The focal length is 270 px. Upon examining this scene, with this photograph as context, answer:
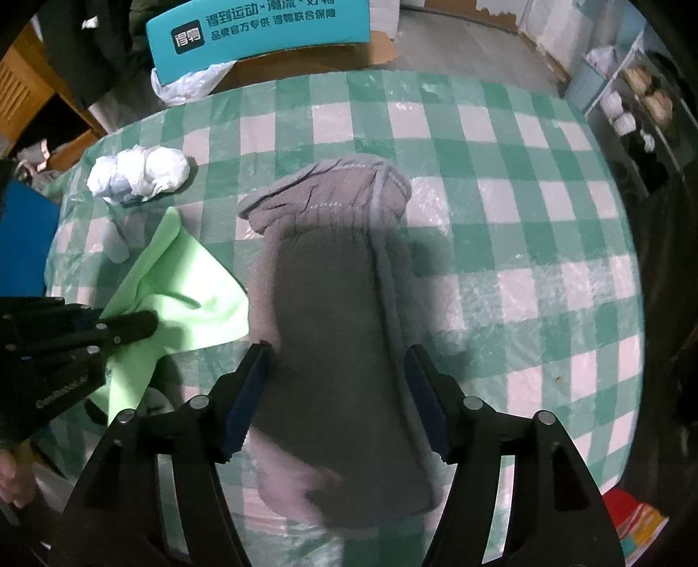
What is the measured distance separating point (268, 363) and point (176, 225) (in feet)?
0.390

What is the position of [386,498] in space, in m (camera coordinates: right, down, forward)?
(0.028, 0.126, 0.118)

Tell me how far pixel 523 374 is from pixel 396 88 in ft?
0.762

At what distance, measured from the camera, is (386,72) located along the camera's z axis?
0.170 meters

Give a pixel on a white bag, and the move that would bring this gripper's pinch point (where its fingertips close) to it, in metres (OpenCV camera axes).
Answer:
[188, 83], offset (-0.237, -0.350, 0.157)

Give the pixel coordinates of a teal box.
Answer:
[261, 34]

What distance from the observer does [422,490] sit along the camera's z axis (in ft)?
0.397

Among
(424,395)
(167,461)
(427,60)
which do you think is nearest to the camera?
(424,395)

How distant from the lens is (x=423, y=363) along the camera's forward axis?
9.8cm

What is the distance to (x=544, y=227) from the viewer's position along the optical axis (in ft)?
0.515

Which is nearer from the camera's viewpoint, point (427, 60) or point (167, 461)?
point (167, 461)

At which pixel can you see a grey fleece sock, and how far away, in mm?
(336, 314), 140 mm

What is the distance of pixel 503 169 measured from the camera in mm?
167

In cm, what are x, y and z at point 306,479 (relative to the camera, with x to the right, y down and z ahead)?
(-1.7, 10.9, 11.9)

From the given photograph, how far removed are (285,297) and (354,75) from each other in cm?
18.3

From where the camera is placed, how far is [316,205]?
15.9 centimetres

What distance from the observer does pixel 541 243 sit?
15.6 cm

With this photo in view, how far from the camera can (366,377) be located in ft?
0.435

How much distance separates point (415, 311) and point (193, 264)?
0.494 feet

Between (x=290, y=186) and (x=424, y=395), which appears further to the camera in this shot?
(x=290, y=186)

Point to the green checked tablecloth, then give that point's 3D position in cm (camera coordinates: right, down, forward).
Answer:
(523, 217), at (13.7, -4.8, 16.1)
